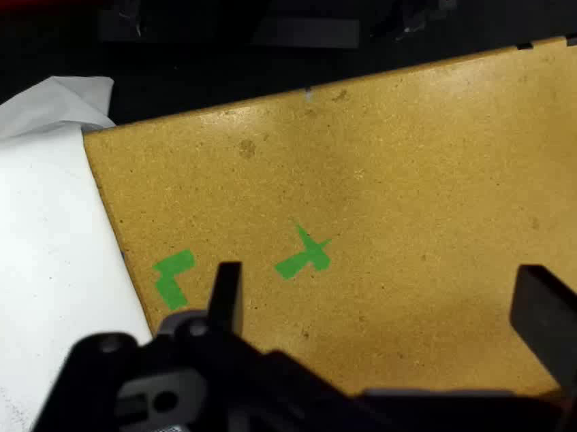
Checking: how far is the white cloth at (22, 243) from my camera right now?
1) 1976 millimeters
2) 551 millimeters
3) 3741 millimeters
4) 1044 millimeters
2
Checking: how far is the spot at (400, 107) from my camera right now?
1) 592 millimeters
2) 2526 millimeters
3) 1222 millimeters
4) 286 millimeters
1
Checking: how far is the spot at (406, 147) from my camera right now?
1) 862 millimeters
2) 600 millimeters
2
